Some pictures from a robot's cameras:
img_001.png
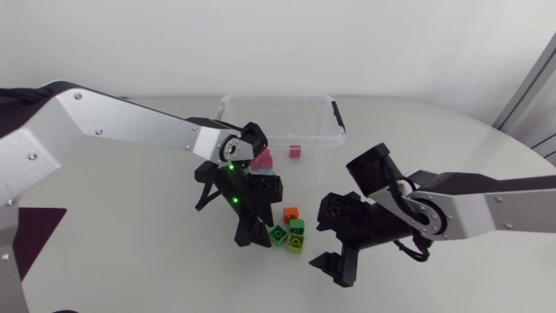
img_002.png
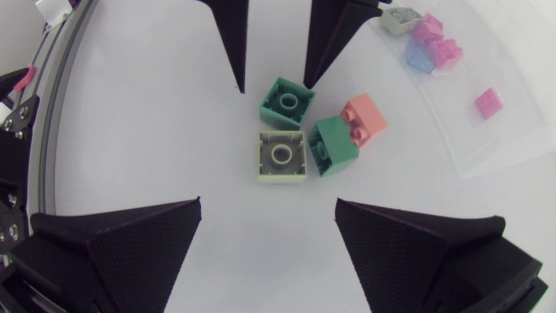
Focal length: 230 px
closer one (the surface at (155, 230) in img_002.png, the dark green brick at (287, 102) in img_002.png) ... the surface at (155, 230) in img_002.png
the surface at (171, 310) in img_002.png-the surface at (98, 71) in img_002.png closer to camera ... the surface at (171, 310) in img_002.png
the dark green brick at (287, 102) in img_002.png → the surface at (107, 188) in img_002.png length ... 164 millimeters
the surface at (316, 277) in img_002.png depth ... 142 millimeters
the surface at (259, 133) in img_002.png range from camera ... 150 millimeters
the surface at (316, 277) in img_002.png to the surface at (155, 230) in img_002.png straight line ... 118 millimeters
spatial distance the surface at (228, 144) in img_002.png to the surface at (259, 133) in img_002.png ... 32 millimeters
